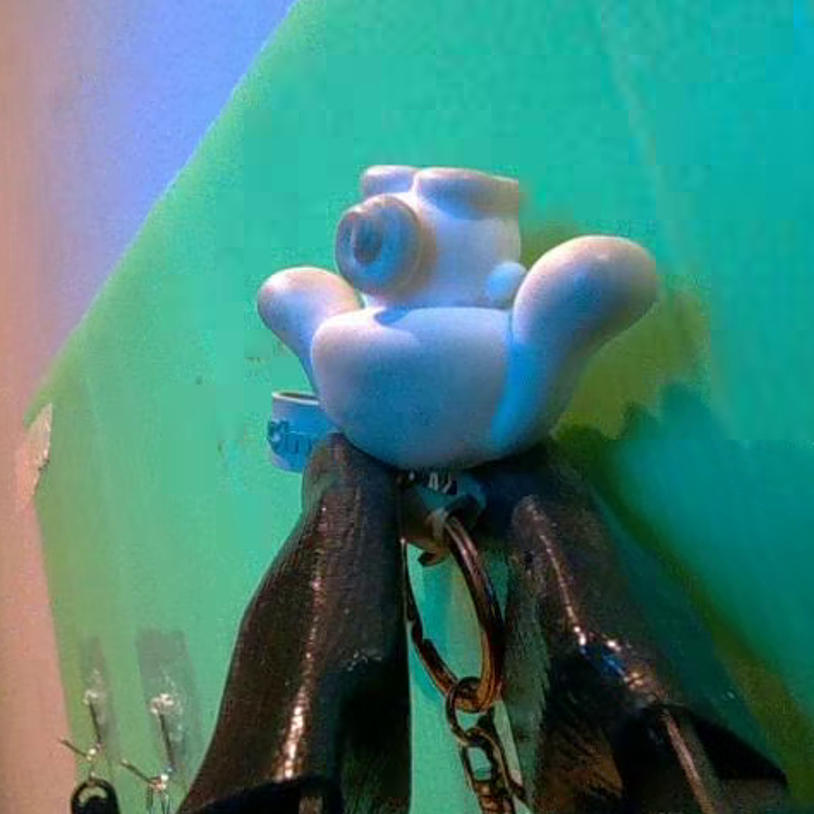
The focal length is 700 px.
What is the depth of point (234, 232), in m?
0.173
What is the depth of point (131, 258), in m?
0.233
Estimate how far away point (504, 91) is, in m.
0.103
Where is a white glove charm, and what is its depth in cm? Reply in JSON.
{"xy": [433, 352], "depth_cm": 8.3}
